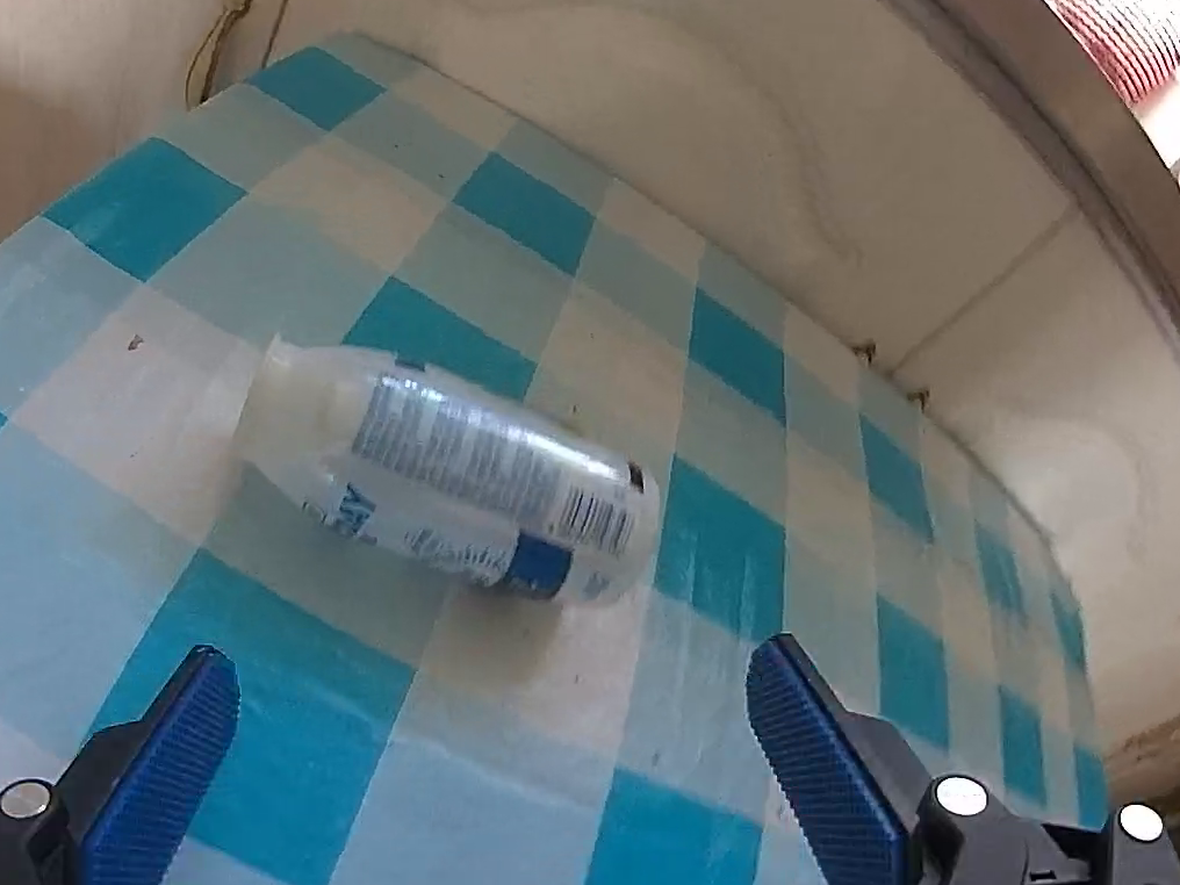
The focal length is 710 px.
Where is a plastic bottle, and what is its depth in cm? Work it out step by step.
Pixel: (455, 479)
Endpoints: (245, 400), (653, 545)
Size in the image = sqrt((653 - 245)^2 + (545 - 400)^2) = 433 px
Physical size: about 9.4 cm
Distance from the camera = focal length * physical size / size in the image = 710 * 9.4 / 433 = 15.4 cm
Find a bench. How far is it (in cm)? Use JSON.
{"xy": [294, 779], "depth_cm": 12.9}
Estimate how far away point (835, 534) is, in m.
0.262
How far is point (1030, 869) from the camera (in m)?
0.053
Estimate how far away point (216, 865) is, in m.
0.113
